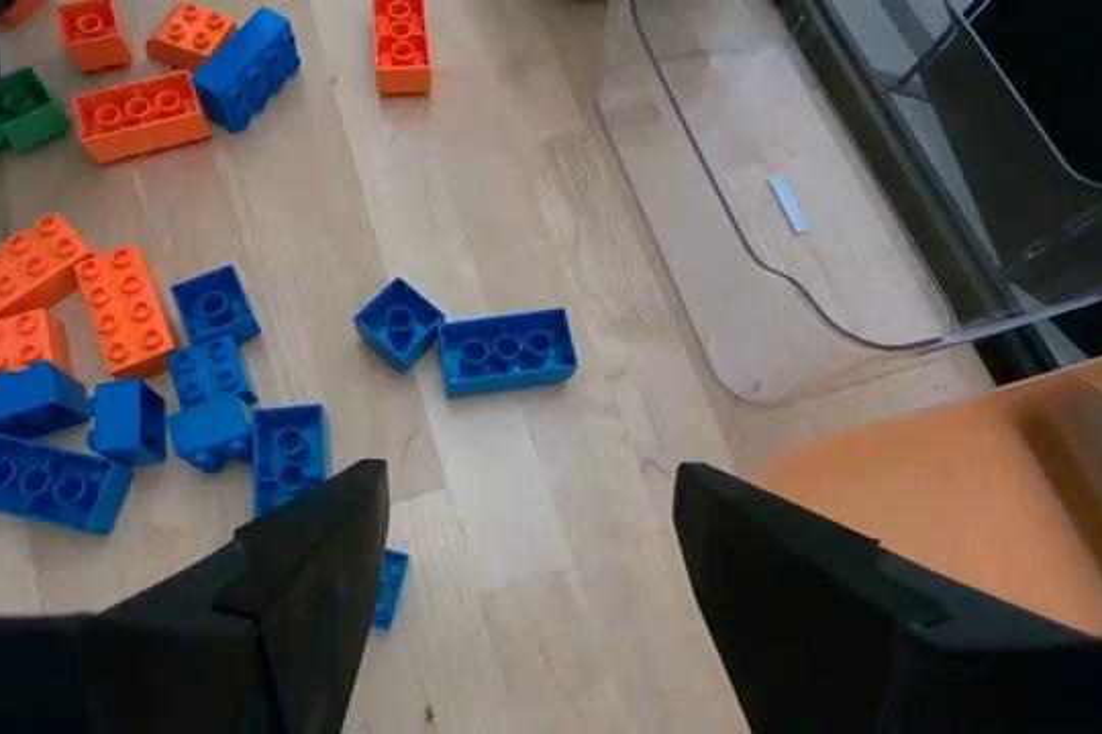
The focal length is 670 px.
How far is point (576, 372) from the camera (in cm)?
34.3
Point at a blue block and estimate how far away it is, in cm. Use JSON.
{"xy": [39, 482], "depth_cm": 29.3}
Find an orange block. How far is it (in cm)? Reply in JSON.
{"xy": [135, 337], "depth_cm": 31.4}
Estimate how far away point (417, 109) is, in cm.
39.5
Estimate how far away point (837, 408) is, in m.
0.35
